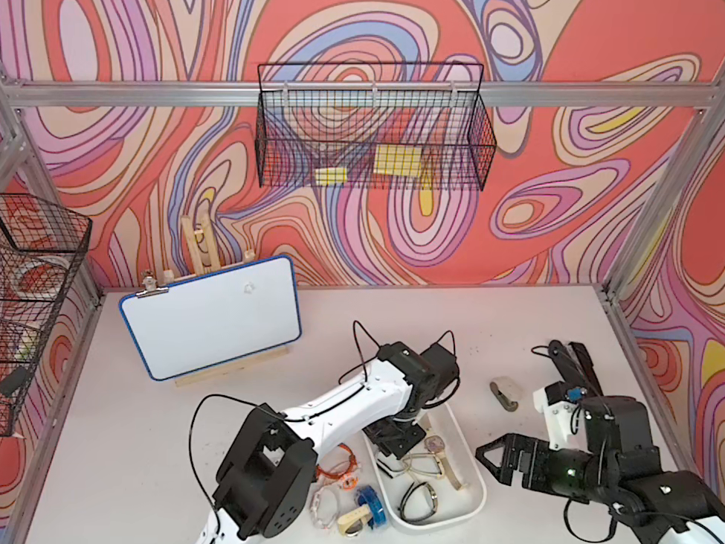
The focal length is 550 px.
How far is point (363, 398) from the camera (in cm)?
65.2
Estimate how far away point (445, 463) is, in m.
0.943
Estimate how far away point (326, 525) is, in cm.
87.6
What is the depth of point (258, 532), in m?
0.598
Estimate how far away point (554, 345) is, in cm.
108.8
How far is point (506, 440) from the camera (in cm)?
70.7
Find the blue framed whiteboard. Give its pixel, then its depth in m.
(204, 320), 0.913 m
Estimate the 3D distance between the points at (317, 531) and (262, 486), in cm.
33.4
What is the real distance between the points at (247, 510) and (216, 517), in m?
0.041
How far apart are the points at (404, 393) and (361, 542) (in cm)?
32.6
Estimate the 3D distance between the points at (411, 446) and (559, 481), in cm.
23.5
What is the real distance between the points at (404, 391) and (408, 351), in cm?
6.9
